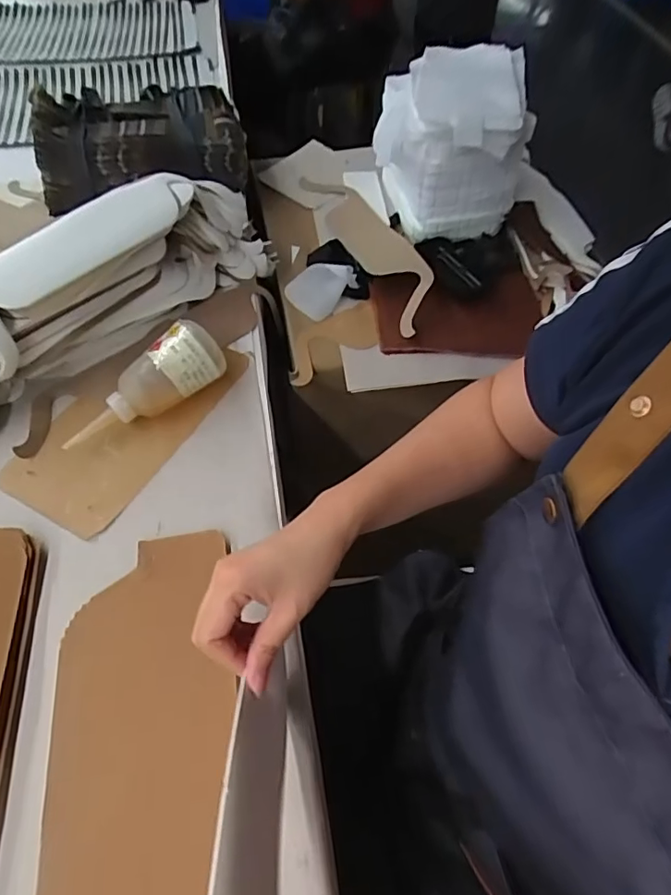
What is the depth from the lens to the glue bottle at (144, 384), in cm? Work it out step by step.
Opposite edges: (66, 449), (199, 324)
Actual size across the view ≈ 18.1 cm
Apparent size = √((199 - 66)² + (449 - 324)²) = 183 px
Focal length ≈ 540 px
Depth = focal length × actual size / apparent size = 540 × 18.1 / 183 = 53.4 cm
